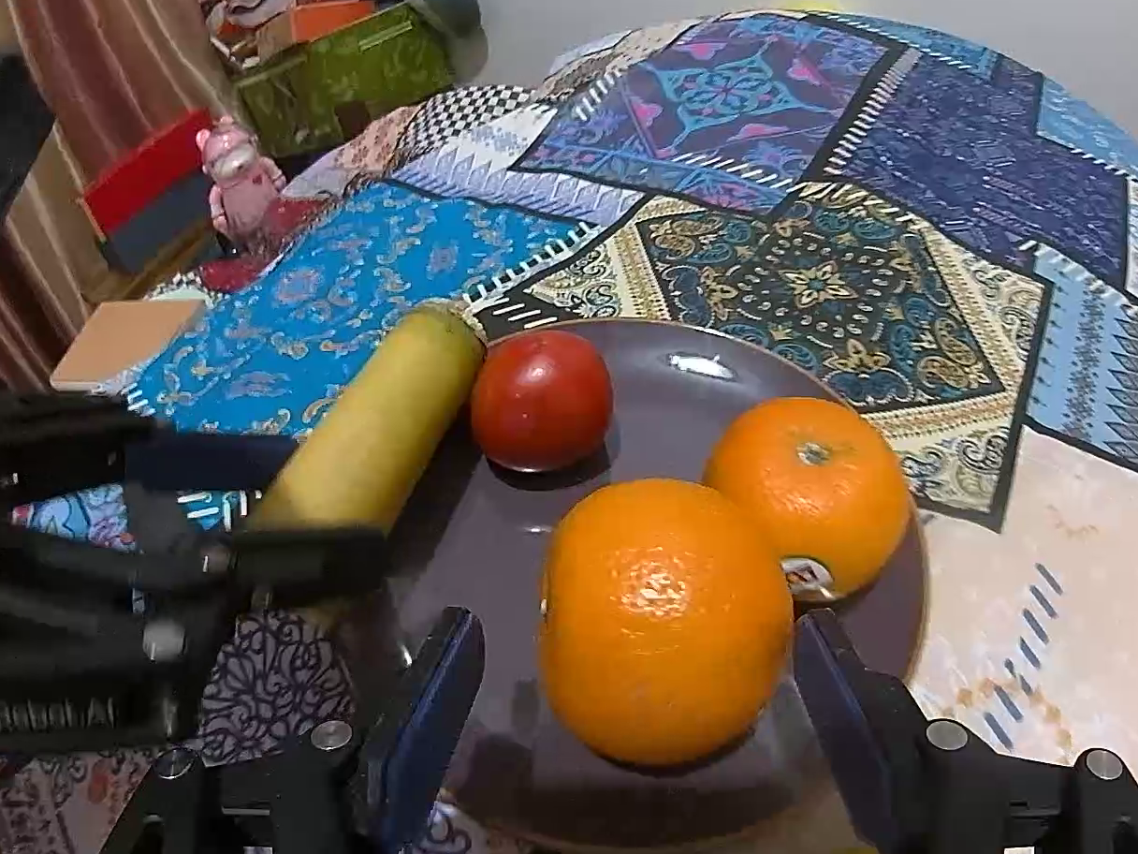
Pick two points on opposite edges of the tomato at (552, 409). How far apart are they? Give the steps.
True size: about 4.7 cm
Edges: (470, 409), (613, 409)
Size in the image = 613 - 470 = 143 px
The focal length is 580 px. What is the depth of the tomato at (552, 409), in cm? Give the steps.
Depth = focal length * true size / size in the image = 580 * 4.7 / 143 = 19.1 cm
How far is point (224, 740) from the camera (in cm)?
13.8
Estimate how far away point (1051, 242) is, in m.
0.265
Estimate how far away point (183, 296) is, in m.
0.521
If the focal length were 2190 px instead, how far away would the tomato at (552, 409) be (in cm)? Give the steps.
Depth = focal length * true size / size in the image = 2190 * 4.7 / 143 = 72.0 cm
